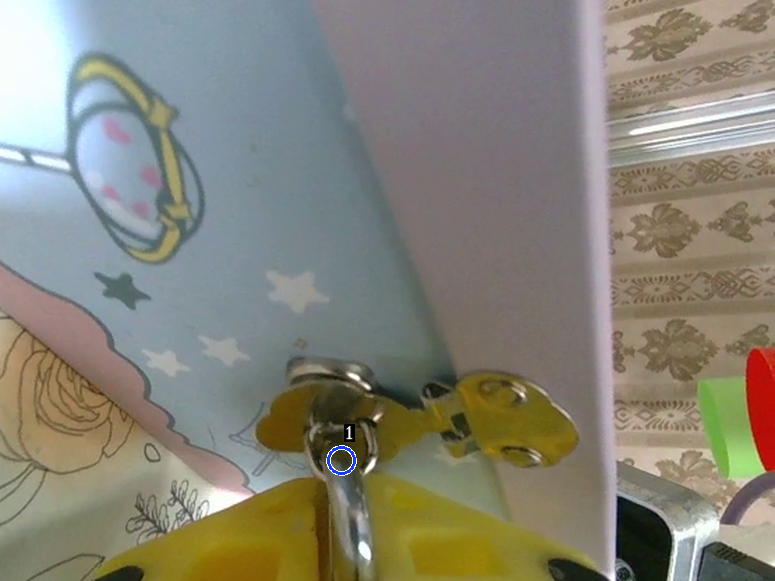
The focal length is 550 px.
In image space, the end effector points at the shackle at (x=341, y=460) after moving up.
